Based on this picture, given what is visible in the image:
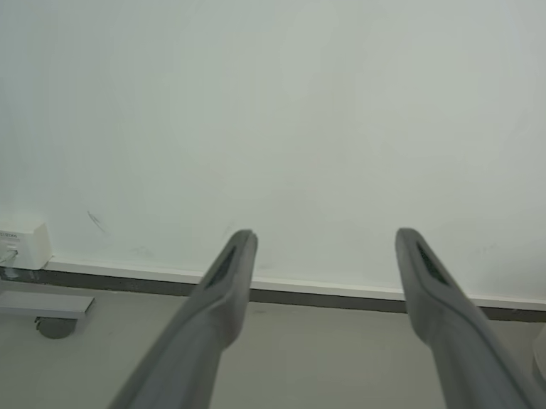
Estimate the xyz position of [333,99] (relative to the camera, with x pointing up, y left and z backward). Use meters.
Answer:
(0.185, -0.107, -0.602)

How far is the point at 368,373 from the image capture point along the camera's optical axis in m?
0.665

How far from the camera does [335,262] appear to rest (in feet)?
2.490

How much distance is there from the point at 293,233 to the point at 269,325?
0.214 metres

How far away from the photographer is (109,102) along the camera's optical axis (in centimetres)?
63.3

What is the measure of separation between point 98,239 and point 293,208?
0.414 metres

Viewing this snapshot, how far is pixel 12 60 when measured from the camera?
613 millimetres

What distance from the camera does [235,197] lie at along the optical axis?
69.9 centimetres

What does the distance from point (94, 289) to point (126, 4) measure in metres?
0.577

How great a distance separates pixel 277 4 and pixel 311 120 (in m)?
0.188

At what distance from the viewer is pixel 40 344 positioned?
68.3 centimetres

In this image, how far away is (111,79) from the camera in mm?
616

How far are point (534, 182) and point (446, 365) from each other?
0.762 m

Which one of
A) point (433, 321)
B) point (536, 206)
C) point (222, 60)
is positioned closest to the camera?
point (433, 321)

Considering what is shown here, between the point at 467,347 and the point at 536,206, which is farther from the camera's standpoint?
the point at 536,206

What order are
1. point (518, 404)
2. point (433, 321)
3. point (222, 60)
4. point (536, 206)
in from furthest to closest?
point (536, 206) → point (222, 60) → point (433, 321) → point (518, 404)

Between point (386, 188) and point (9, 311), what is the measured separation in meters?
0.731

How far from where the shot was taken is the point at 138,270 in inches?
31.00

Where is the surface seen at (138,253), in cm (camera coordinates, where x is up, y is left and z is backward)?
(-10.6, 28.4, -77.6)

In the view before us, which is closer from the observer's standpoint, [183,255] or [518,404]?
[518,404]

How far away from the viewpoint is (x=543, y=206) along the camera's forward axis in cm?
66.1

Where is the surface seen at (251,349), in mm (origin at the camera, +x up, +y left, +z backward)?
(-296, 43, -707)
